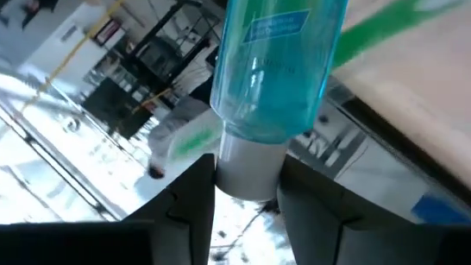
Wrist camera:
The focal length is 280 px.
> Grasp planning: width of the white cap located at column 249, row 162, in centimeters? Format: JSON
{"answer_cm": 2.1}
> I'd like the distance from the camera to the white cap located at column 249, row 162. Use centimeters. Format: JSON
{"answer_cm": 8.9}
